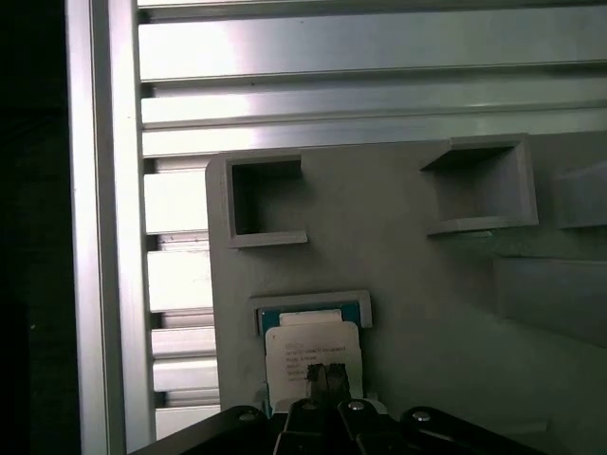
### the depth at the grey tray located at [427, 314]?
187 millimetres

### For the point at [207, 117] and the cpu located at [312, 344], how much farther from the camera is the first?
26 millimetres

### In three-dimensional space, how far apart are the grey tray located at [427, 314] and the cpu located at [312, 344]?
61 millimetres

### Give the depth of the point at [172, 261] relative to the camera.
192 millimetres

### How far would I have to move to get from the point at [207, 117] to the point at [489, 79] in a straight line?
152 millimetres

